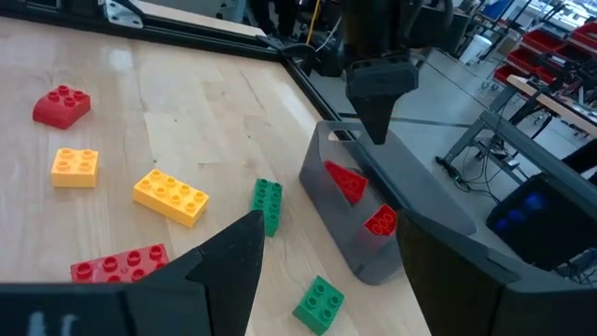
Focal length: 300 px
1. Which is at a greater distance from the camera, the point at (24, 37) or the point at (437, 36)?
the point at (24, 37)
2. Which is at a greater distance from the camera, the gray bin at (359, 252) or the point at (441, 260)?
the gray bin at (359, 252)
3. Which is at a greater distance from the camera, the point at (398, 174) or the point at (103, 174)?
the point at (398, 174)
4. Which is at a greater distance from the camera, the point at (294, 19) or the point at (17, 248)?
the point at (294, 19)
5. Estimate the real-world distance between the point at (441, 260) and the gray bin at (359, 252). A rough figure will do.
250 millimetres
